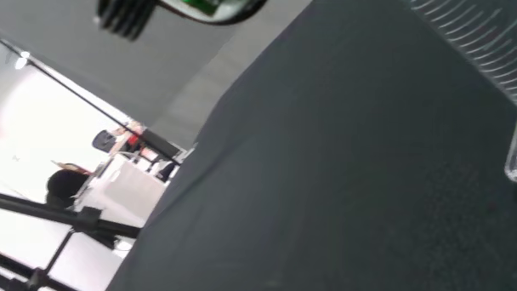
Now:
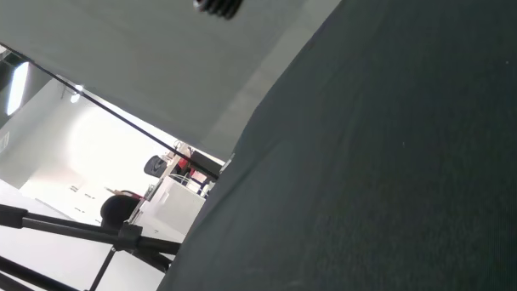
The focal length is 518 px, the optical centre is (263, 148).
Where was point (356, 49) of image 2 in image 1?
[328, 61]
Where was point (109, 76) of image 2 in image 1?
[63, 48]
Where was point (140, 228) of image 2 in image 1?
[99, 211]
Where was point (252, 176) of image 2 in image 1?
[220, 171]
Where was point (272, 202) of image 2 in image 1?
[244, 201]
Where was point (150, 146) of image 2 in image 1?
[98, 120]
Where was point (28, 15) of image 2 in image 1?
out of view
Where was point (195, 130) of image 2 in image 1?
[150, 109]
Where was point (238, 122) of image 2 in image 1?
[195, 105]
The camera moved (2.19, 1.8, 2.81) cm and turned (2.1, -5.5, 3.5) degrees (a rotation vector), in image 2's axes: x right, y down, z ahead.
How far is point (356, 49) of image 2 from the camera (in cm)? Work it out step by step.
In image 1: (328, 61)
Lens distortion: small
Corrected for the turn = (328, 61) rotated by (-2.1, 5.5, -3.5) degrees = (374, 74)
Shift in y = 74 − 49 = 25 px
Pixels from centre = 74 − 148 = -74 px
Depth = (focal length × move down − pixels from centre × move ahead) ÷ shift = (518 × 1.8 − (-74) × 2.81) ÷ 25 = (932.4 − (-207.94)) ÷ 25 = 1140.34 ÷ 25 = 45.6 cm
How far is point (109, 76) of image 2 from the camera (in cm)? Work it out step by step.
In image 1: (63, 48)
Lens distortion: small
Corrected for the turn = (63, 48) rotated by (-2.1, 5.5, -3.5) degrees = (114, 81)
Shift in x = 114 − 109 = 5 px, too small to triangulate
Depth ≈ 228.5 cm
